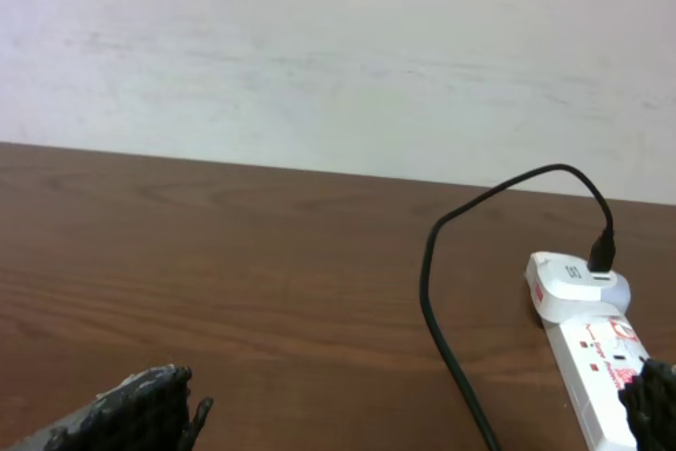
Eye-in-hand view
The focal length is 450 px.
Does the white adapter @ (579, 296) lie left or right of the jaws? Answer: Right!
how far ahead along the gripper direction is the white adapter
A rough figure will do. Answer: 212 millimeters or so.
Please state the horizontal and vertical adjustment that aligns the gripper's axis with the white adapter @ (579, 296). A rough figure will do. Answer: Move 131 millimeters right and 100 millimeters down.
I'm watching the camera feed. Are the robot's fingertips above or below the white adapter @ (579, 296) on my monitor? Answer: In the camera image, the robot's fingertips are below the white adapter @ (579, 296).
